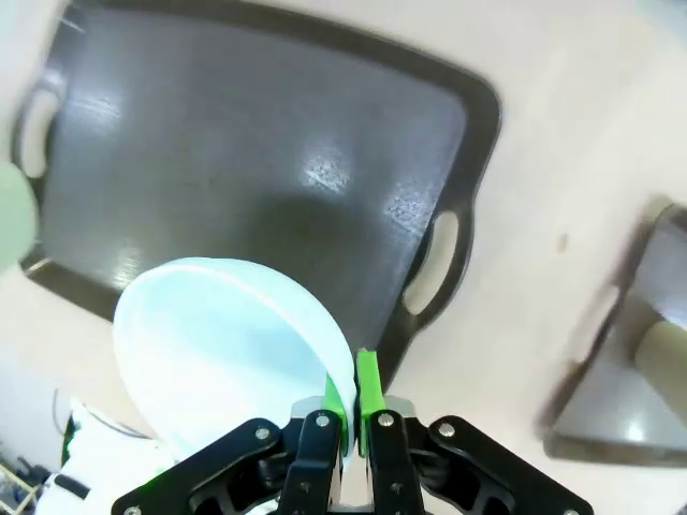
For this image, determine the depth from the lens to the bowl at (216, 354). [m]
About 0.155 meters
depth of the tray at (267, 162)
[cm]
About 28.3 centimeters
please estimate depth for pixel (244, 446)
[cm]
About 9.2 centimeters
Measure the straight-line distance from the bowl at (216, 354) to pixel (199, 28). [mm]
About 253 millimeters
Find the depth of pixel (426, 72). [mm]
About 249 millimeters
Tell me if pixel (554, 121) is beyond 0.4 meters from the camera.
No
